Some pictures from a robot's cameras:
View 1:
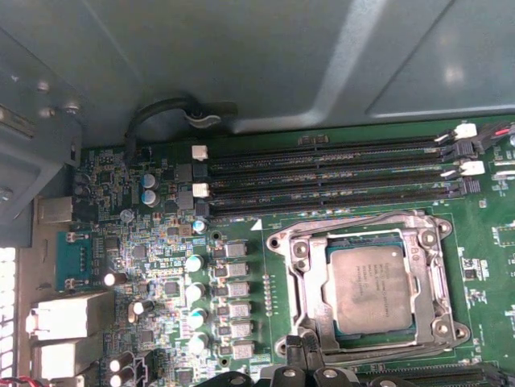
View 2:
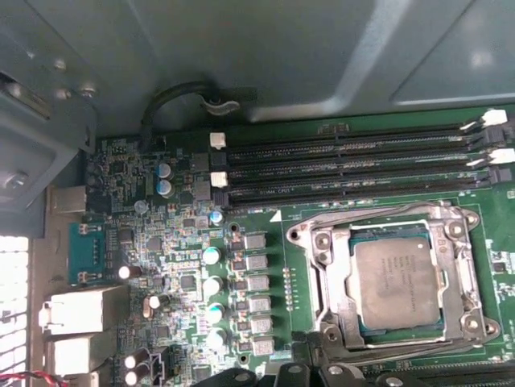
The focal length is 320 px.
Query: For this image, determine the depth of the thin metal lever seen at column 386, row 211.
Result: 0.167 m
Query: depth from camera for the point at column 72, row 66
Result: 0.113 m
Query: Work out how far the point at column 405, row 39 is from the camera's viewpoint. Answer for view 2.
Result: 0.118 m
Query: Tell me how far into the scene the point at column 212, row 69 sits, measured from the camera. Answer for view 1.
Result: 0.126 m
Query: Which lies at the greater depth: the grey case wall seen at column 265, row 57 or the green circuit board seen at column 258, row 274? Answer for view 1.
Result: The green circuit board
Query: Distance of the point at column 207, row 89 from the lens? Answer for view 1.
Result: 0.142 m
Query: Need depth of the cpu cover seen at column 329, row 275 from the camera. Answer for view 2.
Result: 0.160 m
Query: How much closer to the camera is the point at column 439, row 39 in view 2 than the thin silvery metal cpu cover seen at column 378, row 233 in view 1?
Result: 0.055 m
